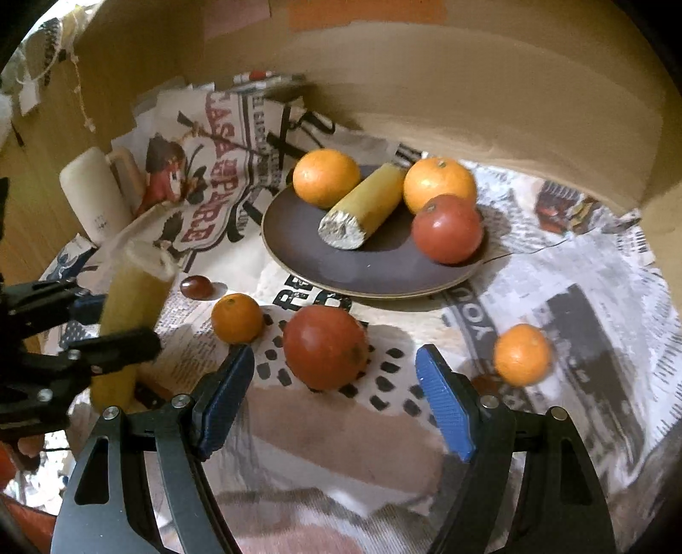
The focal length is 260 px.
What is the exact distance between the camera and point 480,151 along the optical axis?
0.874 feet

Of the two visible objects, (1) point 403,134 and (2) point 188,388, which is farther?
(1) point 403,134

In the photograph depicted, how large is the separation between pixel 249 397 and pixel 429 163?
21.8cm

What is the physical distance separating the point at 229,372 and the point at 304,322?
0.151ft

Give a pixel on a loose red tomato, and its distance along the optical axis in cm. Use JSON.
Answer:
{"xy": [326, 347], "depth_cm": 11.8}

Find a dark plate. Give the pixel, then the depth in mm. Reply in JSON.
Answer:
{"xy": [375, 268], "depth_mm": 189}

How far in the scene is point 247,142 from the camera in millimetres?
270

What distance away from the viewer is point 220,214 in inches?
10.55

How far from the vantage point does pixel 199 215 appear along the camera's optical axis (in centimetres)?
27.3

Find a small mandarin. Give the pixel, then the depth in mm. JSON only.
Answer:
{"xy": [236, 317], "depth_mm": 150}

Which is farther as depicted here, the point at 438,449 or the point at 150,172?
the point at 150,172

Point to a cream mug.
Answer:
(96, 200)

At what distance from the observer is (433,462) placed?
10.2cm

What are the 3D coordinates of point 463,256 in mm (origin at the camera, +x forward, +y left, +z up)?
(164, -88, 17)

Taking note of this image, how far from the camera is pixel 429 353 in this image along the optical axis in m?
0.10

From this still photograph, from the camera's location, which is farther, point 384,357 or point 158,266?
point 384,357

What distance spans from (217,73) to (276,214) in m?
0.35

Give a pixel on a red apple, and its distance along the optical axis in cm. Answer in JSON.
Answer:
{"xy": [447, 228], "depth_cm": 15.7}

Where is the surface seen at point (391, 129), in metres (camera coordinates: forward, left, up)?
(0.303, -0.077, 0.203)

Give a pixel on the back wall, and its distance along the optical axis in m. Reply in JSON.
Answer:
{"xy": [469, 93], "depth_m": 0.220}

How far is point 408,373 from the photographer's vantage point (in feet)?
0.46

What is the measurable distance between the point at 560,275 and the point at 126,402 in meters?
0.35

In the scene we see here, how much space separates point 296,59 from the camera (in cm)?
26.9
